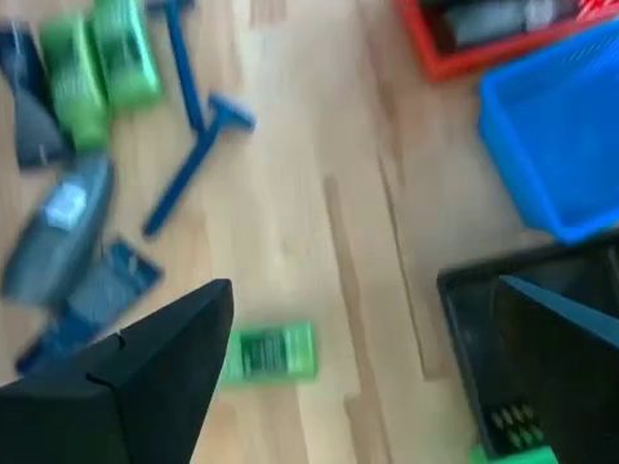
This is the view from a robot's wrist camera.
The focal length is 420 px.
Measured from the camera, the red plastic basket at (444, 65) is 27 centimeters away.
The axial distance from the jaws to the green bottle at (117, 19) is 24 centimeters.
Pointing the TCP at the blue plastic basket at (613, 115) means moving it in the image up.
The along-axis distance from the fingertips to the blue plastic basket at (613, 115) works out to 23 centimeters.
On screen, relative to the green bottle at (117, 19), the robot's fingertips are lower.
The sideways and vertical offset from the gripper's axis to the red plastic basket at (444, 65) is 6 centimeters to the right and 6 centimeters up.
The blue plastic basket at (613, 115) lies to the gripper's right.
